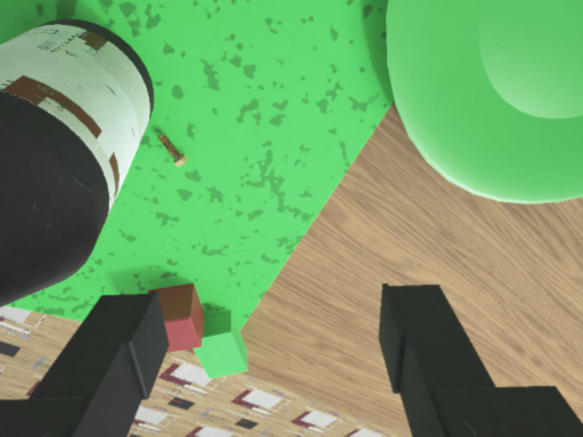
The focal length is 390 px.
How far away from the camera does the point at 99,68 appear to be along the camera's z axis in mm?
156

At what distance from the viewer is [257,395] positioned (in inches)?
69.22

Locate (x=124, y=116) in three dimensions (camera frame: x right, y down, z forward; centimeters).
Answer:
(-6.7, -4.1, 15.8)

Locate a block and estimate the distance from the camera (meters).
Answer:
(181,315), 0.270 meters

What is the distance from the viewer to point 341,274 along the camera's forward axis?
1.018ft

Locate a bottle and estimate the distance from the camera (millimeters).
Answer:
(64, 146), 113 millimeters

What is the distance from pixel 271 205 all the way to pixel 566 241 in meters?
0.24

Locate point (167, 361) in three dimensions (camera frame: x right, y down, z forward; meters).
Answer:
(-0.482, 0.558, 1.536)

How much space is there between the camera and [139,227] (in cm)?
26.0

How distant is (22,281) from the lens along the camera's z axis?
0.10 meters

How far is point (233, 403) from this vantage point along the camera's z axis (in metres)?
1.77

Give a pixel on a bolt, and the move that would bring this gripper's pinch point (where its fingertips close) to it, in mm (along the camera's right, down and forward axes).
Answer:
[172,150], offset (-62, -68, 106)

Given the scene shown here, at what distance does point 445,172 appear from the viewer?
24.0 cm

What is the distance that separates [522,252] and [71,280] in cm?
34.7

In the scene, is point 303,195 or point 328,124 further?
point 303,195

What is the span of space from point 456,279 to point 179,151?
9.59 inches

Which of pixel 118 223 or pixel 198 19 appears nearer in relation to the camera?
pixel 198 19

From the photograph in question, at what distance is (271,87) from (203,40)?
0.04m

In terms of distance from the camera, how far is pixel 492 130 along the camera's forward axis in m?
0.24

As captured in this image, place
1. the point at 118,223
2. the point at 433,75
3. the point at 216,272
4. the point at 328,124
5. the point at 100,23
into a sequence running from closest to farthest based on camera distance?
the point at 100,23
the point at 433,75
the point at 328,124
the point at 118,223
the point at 216,272
